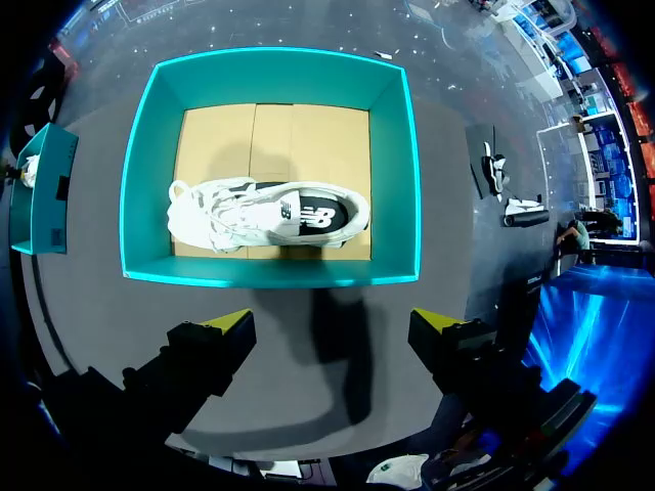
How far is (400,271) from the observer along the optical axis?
26.7 cm

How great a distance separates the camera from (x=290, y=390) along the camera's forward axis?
14.13 inches

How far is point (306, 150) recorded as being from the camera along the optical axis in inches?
13.65

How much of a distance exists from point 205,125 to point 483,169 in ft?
6.234

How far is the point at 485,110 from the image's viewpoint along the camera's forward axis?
145.4 cm

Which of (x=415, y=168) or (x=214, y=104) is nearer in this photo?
(x=415, y=168)

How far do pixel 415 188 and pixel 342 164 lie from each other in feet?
0.521

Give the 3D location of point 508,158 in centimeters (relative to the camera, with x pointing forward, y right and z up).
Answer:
(150.7, 177.7, 78.4)

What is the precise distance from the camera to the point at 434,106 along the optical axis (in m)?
0.409

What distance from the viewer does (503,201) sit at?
1.471 m

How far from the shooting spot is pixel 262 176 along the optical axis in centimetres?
33.4

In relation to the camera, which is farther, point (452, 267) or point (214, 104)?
point (452, 267)

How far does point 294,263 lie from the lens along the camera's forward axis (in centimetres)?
31.2

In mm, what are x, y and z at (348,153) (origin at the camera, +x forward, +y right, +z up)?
(362, 33, 146)

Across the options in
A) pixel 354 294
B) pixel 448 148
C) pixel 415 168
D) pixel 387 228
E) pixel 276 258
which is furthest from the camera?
pixel 448 148

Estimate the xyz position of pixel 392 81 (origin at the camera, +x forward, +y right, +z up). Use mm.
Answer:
(262, 97, 239)

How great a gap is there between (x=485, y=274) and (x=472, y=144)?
3.526 ft

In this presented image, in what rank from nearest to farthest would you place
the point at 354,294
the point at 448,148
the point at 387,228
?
the point at 387,228 < the point at 354,294 < the point at 448,148

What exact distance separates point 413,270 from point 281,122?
0.315 metres

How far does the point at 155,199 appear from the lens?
0.802 ft

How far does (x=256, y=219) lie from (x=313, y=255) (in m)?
0.134

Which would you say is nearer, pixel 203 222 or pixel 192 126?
pixel 203 222

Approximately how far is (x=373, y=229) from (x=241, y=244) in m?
0.220
